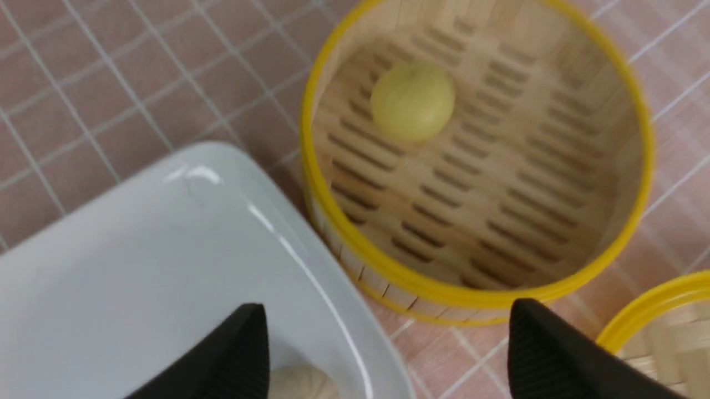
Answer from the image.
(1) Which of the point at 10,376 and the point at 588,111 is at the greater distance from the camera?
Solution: point at 588,111
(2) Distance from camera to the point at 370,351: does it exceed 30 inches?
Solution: No.
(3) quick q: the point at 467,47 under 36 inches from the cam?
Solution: Yes.
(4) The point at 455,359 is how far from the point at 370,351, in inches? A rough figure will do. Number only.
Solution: 2
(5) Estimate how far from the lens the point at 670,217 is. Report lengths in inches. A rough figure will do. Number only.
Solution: 15
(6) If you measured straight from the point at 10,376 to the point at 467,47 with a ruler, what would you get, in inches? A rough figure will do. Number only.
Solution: 15
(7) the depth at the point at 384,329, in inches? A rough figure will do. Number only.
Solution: 13
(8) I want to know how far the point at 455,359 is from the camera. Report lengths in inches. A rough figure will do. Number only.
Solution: 13
